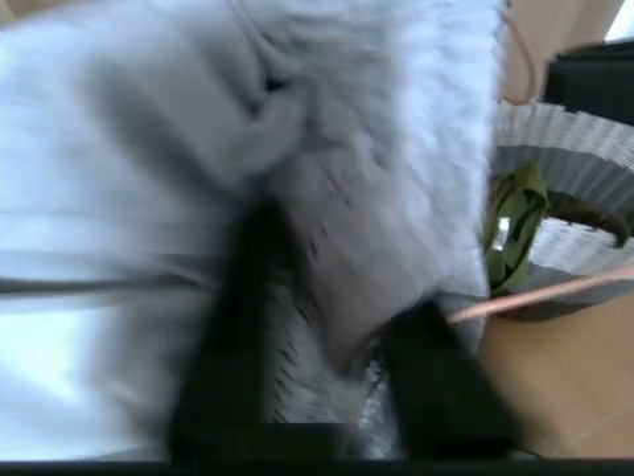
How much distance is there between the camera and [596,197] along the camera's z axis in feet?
3.180

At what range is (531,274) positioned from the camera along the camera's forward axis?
2.706 ft

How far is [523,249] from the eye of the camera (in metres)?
0.767

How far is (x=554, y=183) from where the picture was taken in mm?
982

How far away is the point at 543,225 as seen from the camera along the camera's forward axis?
2.447 feet

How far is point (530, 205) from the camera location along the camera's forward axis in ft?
2.424
